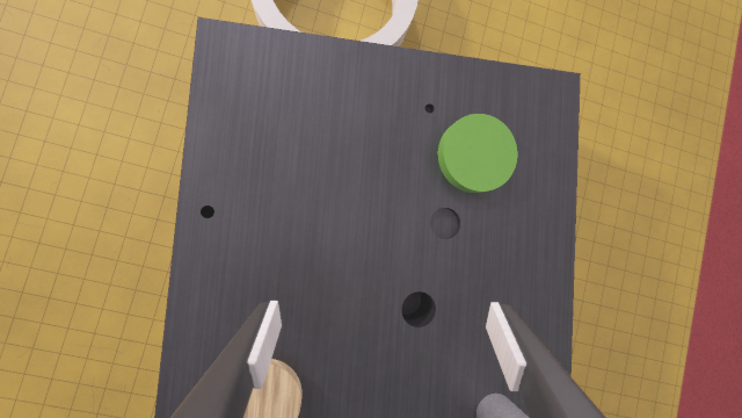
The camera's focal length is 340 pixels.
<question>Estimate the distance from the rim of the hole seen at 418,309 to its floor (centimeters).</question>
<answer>2.4</answer>
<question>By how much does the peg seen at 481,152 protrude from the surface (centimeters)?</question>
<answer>0.7</answer>
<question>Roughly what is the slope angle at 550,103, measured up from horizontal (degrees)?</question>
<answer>0</answer>
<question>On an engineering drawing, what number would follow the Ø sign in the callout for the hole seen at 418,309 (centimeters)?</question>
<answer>1.6</answer>
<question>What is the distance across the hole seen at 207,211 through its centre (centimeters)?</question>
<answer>0.6</answer>
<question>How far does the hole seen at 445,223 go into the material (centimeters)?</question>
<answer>0.4</answer>
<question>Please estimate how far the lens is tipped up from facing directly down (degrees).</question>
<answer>9</answer>
